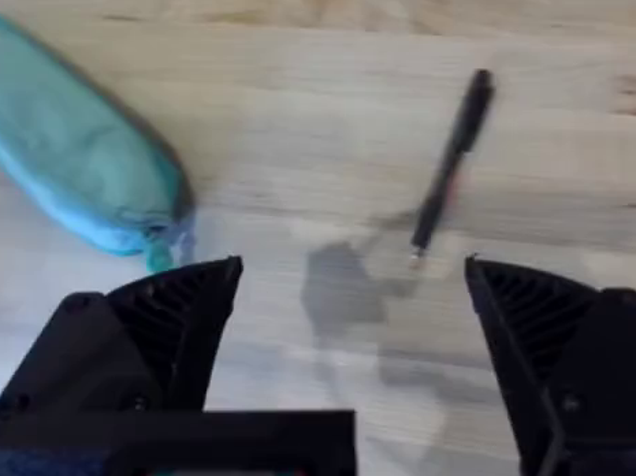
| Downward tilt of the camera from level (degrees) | 80 degrees |
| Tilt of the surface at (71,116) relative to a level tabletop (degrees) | 58 degrees |
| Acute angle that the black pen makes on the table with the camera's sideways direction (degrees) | 69 degrees |
